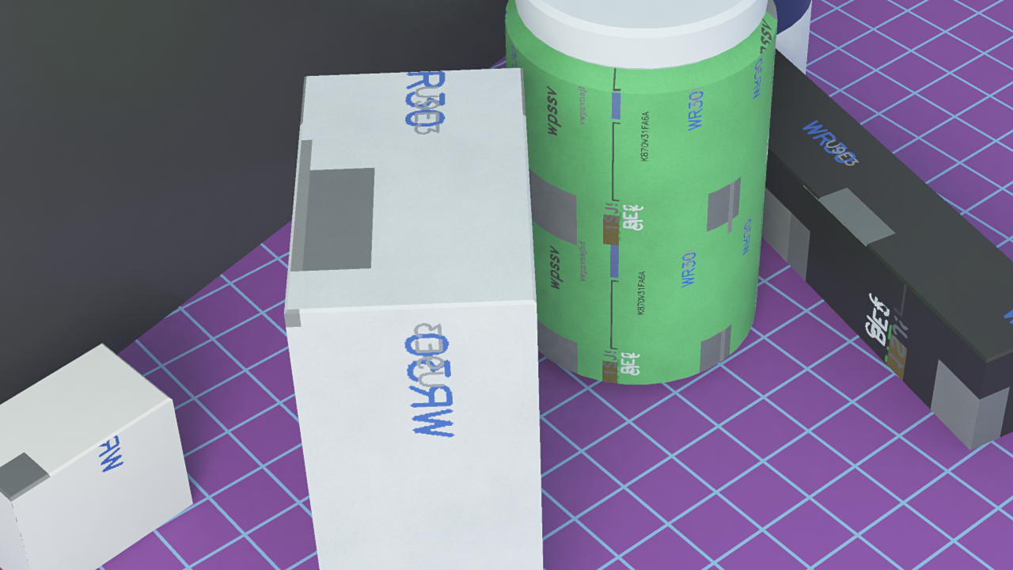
Prompt: Distance of the spot at pixel (315,6) relative to the box @ (416,321), in millimetres?
Response: 257 millimetres

Prompt: Which is farther away in this picture, the box @ (416,321) or the spot at pixel (621,362)?
Response: the spot at pixel (621,362)

Prompt: What is the distance between the camera and the spot at pixel (315,6), in millimetres?
Response: 721 millimetres

